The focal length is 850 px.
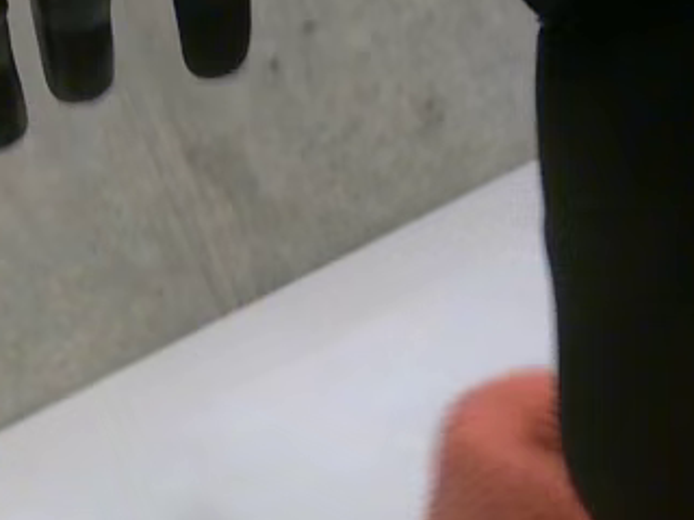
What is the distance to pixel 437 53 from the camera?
2.318 ft

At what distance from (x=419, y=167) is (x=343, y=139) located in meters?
0.07

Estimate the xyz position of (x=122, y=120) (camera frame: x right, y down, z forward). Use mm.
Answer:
(-155, -96, 588)

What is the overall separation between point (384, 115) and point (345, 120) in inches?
1.35

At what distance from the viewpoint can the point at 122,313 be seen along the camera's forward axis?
1.939ft

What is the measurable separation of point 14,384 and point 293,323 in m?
0.20

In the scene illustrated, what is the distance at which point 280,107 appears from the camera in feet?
2.11

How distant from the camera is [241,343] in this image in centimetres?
55.7

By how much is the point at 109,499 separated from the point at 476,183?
43.2 centimetres

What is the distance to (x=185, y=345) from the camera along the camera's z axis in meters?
0.59

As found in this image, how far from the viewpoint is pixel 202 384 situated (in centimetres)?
50.8

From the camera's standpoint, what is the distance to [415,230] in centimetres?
67.2

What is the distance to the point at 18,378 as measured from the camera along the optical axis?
1.826ft

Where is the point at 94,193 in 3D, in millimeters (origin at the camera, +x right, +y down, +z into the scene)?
(-174, -46, 580)

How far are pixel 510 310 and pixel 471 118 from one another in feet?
0.98

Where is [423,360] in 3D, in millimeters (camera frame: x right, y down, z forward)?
(38, 52, 436)

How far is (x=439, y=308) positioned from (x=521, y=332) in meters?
0.07

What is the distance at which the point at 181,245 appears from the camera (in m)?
0.61
